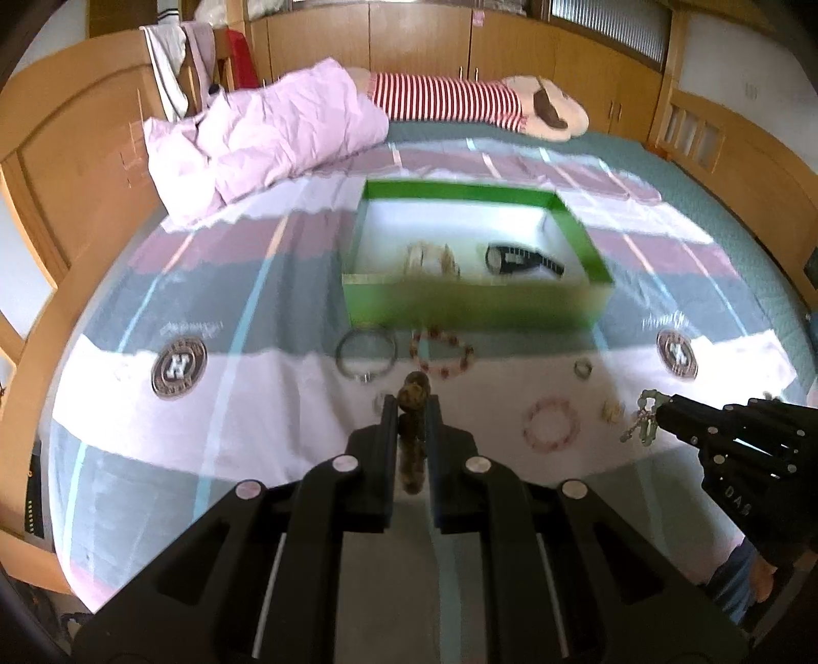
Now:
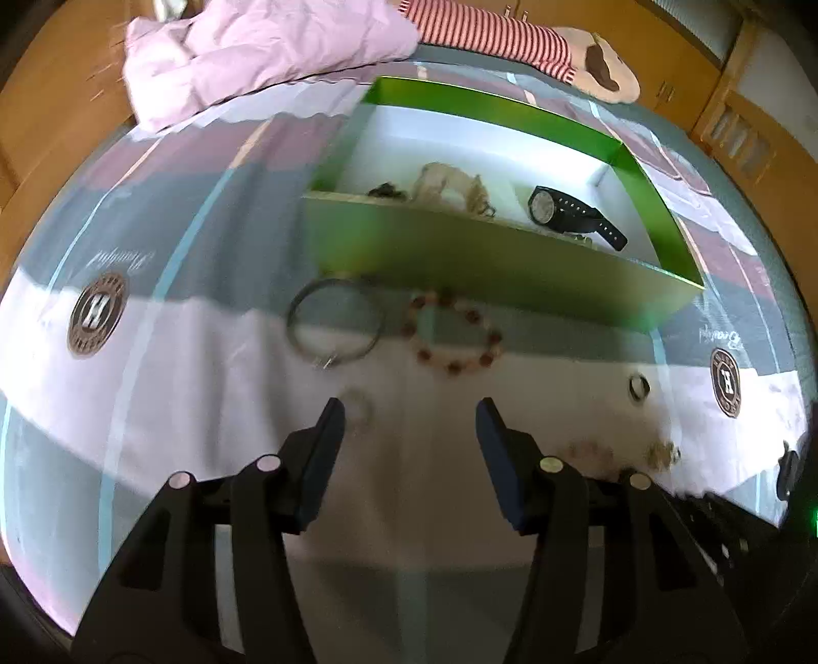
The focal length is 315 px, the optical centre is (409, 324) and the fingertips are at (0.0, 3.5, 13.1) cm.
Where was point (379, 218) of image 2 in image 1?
[386, 288]
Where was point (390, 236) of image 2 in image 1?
[394, 298]
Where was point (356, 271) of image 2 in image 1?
[375, 321]
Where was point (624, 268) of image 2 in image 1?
[557, 292]
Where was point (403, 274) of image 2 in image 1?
[405, 319]
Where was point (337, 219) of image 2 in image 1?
[362, 291]
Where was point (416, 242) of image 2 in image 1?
[410, 299]
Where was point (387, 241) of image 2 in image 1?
[392, 301]
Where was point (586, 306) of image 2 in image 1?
[534, 321]
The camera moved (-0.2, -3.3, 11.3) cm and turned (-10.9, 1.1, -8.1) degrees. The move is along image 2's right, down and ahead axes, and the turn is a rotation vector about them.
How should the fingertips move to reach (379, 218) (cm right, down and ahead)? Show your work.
Same point in image 1: (386, 288)
Lens distortion: too large to triangulate
Estimated depth ≈ 15.3 cm
Right of the camera ≈ -1.5 cm
Down from the camera ≈ -5.4 cm
From the fingertips = (right, down, depth) - fingertips = (-1.5, -5.4, 15.3) - (0.0, 3.5, 13.1) = (-1.5, -8.9, 2.2) cm
Between the fingers? no
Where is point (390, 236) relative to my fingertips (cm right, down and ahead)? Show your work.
Same point in image 1: (394, 298)
Lens distortion: small
Without the rotation = (394, 298) rotated by (10.9, -1.1, 8.1) degrees = (396, 234)
Shift in x = 396 - 390 = 6 px, too small to triangulate
Estimated depth ≈ 16.4 cm
Right of the camera = (x - centre x) * depth / focal length = (390 - 409) * 16.4 / 315 = -1.0 cm
Down from the camera = (y - centre y) * depth / focal length = (236 - 324) * 16.4 / 315 = -4.6 cm
From the fingertips = (right, down, depth) - fingertips = (-1.0, -4.6, 16.4) - (0.0, 3.5, 13.1) = (-1.0, -8.1, 3.3) cm
Between the fingers? no
